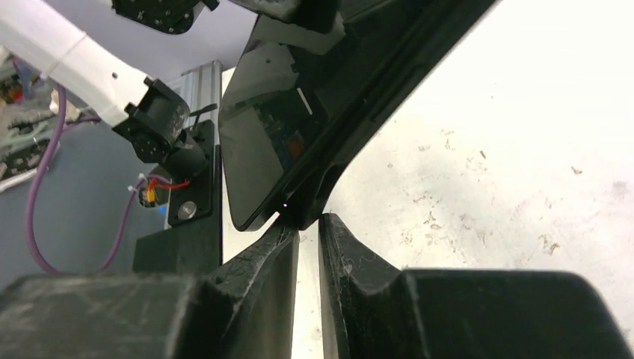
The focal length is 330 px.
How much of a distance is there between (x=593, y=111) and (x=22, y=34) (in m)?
0.63

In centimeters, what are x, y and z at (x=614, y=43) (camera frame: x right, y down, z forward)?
(39.2, -17.8, 42.0)

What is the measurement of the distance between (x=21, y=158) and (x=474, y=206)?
862 mm

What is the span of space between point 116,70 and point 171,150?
11.7 cm

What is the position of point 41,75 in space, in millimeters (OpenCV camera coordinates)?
(-300, -114, 352)

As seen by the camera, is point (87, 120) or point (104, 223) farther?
point (87, 120)

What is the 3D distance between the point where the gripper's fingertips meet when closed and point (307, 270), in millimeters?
240

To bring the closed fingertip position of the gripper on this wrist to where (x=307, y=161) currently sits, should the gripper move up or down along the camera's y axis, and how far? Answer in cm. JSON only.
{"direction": "up", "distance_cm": 2.3}

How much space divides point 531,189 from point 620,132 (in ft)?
0.39

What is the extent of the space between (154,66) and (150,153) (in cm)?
34.7

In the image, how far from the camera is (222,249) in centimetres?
42.7

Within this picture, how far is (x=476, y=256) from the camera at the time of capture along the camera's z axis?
326 millimetres

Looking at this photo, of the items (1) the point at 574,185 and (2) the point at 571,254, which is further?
(1) the point at 574,185

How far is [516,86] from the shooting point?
1.404 feet

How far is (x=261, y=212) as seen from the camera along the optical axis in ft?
0.39

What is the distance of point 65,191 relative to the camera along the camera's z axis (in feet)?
1.97

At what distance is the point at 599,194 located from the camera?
1.061 feet

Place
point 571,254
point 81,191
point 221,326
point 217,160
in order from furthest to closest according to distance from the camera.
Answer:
point 81,191 → point 217,160 → point 571,254 → point 221,326

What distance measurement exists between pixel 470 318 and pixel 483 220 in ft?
1.17

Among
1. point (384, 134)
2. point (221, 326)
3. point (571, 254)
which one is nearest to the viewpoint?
point (221, 326)

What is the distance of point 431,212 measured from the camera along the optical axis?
36.7 centimetres

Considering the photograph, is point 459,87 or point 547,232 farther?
point 459,87

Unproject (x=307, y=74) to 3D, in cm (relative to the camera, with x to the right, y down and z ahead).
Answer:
(-0.2, -3.1, 9.6)

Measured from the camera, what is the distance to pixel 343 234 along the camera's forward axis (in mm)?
112

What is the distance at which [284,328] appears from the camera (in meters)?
0.10

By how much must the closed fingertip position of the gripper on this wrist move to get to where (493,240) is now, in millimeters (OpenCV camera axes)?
(186, 45, 180)

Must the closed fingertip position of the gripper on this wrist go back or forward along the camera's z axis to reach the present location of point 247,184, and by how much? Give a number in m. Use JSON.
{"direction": "back", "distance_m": 0.021}
